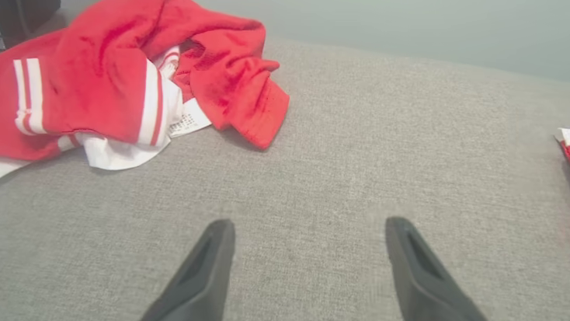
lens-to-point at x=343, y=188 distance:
9.4 inches
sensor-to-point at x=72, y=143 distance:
9.9 inches
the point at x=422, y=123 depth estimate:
11.9 inches
